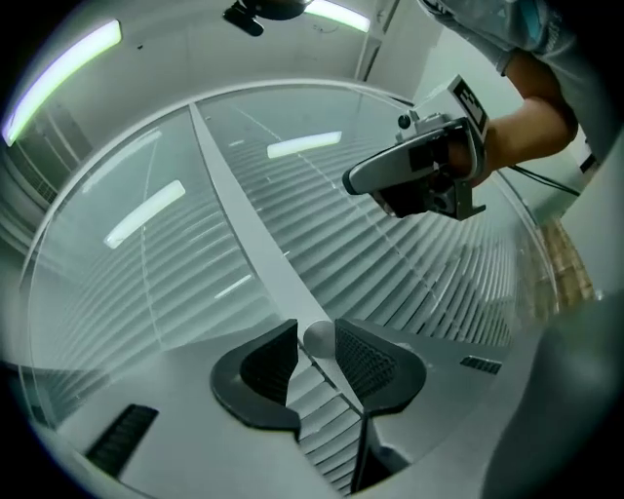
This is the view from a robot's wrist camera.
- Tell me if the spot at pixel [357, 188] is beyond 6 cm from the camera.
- yes
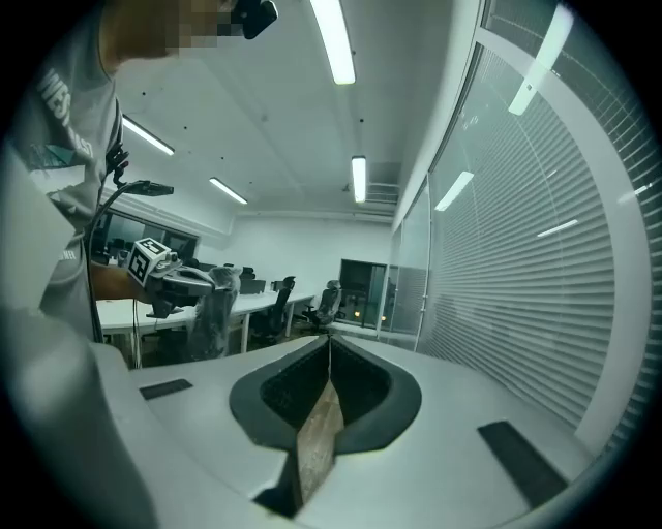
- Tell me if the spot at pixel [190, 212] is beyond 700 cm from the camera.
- no
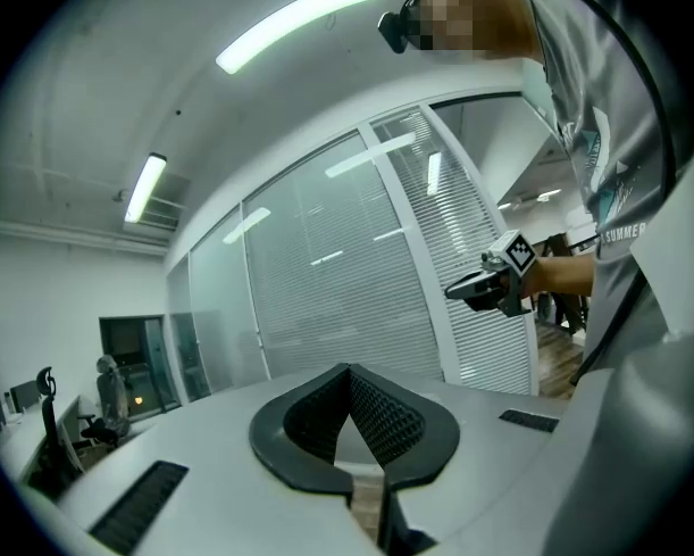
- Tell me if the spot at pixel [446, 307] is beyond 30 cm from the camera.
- yes
